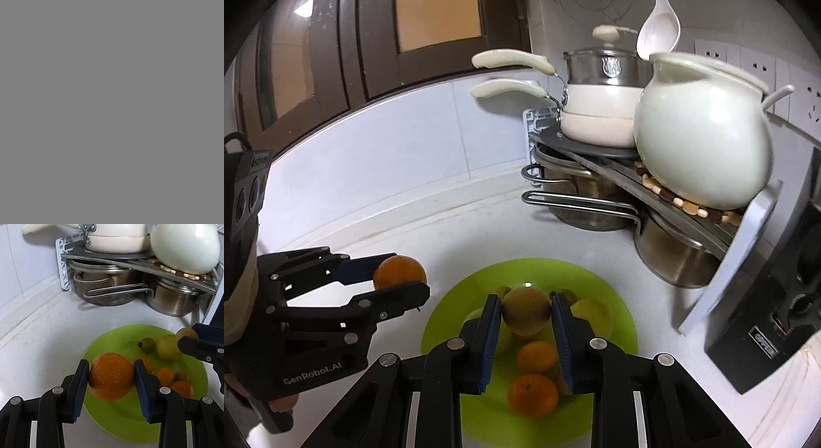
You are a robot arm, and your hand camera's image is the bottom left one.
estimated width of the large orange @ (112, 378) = 34 millimetres
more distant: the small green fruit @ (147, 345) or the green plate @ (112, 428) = the small green fruit
